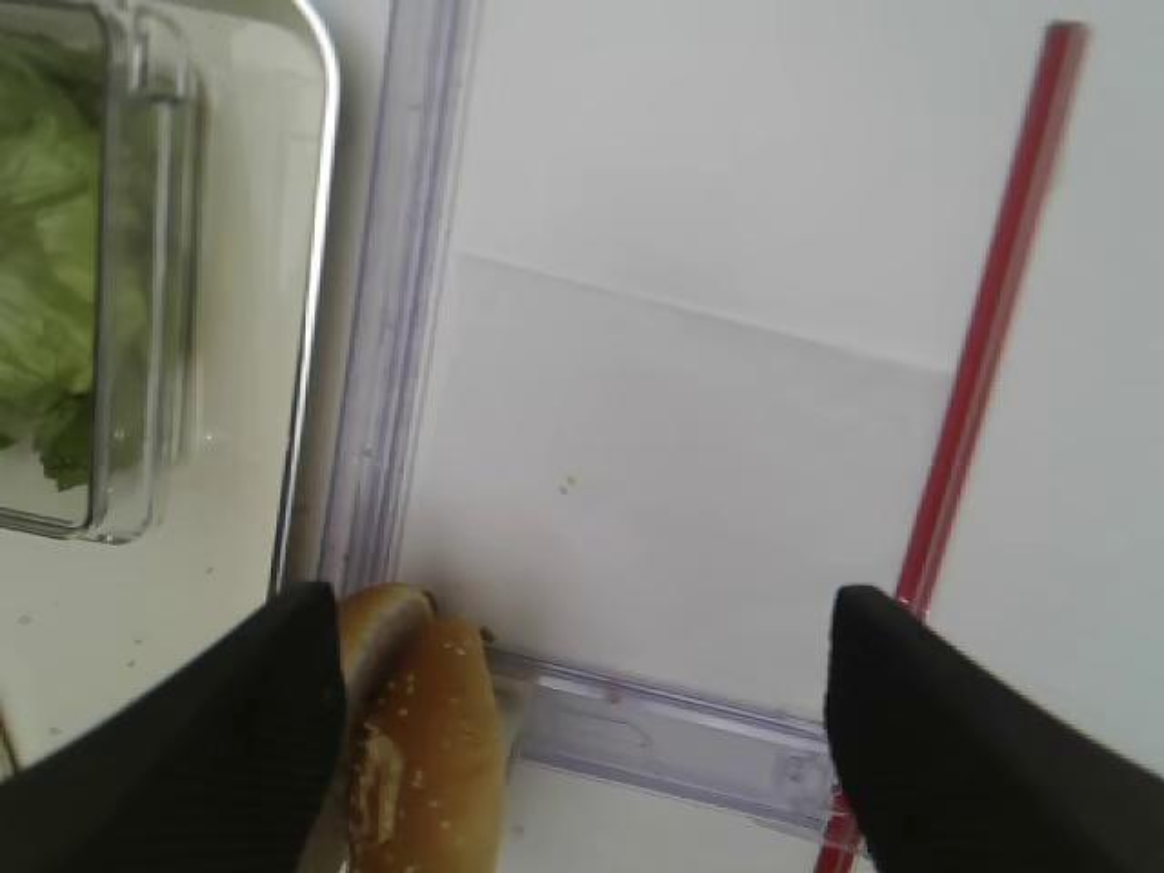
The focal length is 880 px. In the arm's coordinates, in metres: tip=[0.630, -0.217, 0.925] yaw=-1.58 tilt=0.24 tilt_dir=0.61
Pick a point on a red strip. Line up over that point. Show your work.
Red strip: at (1064, 40)
Where the gripper would land: (653, 431)
Offset right in the picture ≈ 0.105 m
Offset up in the picture ≈ 0.109 m
Picture right, in the arm's axes = (cos(yaw), sin(yaw)) = (cos(-1.58), sin(-1.58)) = (-0.009, -1.000)
Picture up, in the arm's axes = (-sin(yaw), cos(yaw)) = (1.000, -0.009)
Move = offset right * picture right + offset up * picture up = 0.105 * (-0.009, -1.000) + 0.109 * (1.000, -0.009) = (0.108, -0.106) m
Goal = tip + move = (0.630, -0.217) + (0.108, -0.106) = (0.738, -0.323) m
Distance to move = sqrt(0.108^2 + (-0.106)^2) = 0.151 m
Lined up already (within 0.02 m)? 0.151 >= 0.02, so no
